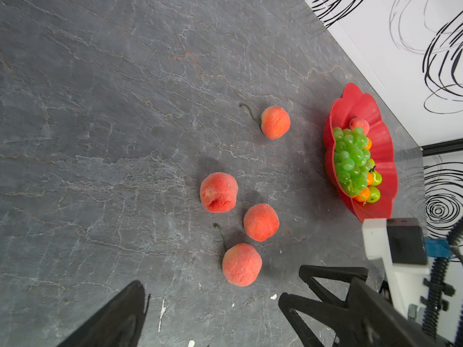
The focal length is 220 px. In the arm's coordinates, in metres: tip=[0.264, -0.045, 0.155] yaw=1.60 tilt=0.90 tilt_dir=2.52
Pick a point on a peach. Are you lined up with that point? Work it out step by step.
Peach: at (218, 188)
Going straight down, the gripper lands at: (149, 250)
Error right in the image ~ 0.053 m
Error up in the image ~ 0.056 m
Image right, in the arm's axes = (cos(yaw), sin(yaw)) = (cos(1.60), sin(1.60)) = (-0.029, 1.000)
Image up, in the arm's axes = (-sin(yaw), cos(yaw)) = (-1.000, -0.029)
Move = error right * image right + error up * image up = 0.053 * (-0.029, 1.000) + 0.056 * (-1.000, -0.029) = (-0.058, 0.051) m
Goal = tip + move = (0.264, -0.045) + (-0.058, 0.051) = (0.206, 0.006) m
Length of the move = sqrt((-0.058)**2 + 0.051**2) = 0.077 m
Lined up (within 0.02 m)? 0.077 >= 0.02, so no
